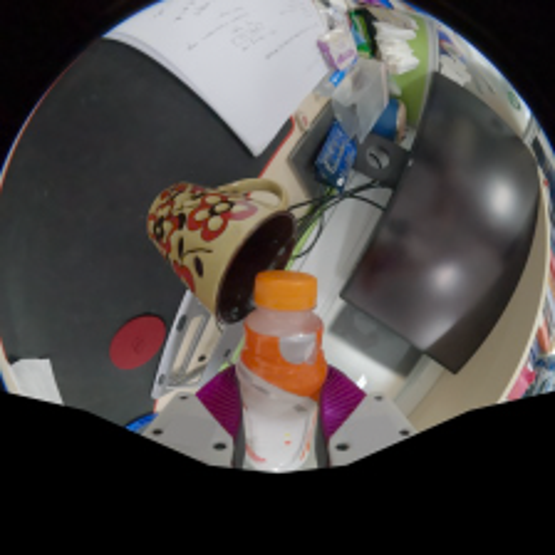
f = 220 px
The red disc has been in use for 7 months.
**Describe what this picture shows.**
A fisheye view of a cluttered desk shows a gripper with purple fingers around an orange-capped bottle, with a flowered mug, a red disc and a dark screen nearby.

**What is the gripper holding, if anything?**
It is holding a plastic bottle with an orange cap.

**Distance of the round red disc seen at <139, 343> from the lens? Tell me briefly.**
The round red disc seen at <139, 343> sits about 21.2 centimetres away.

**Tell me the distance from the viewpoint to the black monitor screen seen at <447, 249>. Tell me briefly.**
It's 28.0 centimetres away.

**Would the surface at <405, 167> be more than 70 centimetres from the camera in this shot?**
no

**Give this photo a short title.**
Bottle and flowered mug on a desk

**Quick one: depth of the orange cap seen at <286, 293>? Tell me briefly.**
Close to 9.8 centimetres.

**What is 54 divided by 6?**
9

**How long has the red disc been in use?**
7 months

